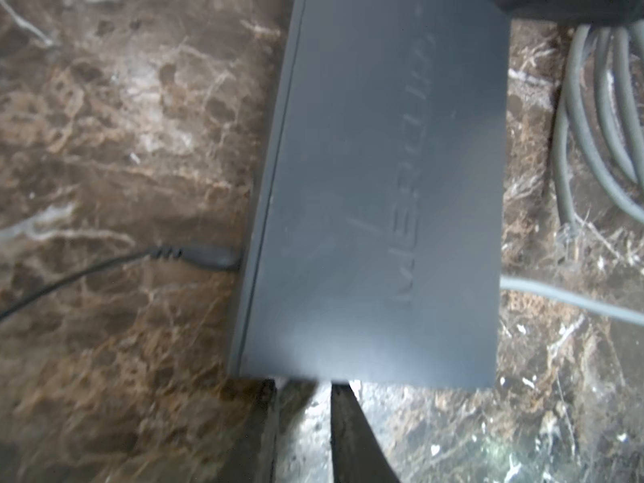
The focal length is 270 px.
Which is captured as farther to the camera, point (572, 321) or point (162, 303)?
point (572, 321)

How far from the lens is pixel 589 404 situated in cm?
17.8

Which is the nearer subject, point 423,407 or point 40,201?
point 40,201

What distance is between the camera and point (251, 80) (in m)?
0.106

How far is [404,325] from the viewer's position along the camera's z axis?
0.094 meters

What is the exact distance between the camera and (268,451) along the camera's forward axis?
0.071 metres

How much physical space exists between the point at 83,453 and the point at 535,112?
26.6 cm

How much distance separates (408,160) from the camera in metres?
0.102

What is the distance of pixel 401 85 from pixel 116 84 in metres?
0.101

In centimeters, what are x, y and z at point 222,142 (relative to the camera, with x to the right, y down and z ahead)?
(-3.8, -3.5, 9.9)

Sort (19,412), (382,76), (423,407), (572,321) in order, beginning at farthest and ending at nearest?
1. (572,321)
2. (423,407)
3. (382,76)
4. (19,412)

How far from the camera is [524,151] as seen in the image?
0.173 metres

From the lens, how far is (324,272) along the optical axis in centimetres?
8.5

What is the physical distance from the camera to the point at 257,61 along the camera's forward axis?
0.107 m

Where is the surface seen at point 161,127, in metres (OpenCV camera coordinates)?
(-0.056, -0.037, 0.090)

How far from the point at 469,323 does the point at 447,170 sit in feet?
0.185

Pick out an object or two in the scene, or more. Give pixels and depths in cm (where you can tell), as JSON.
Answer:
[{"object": "grey cable", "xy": [572, 299]}, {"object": "plug", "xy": [209, 256], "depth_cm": 9.3}]

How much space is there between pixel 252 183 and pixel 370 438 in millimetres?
82
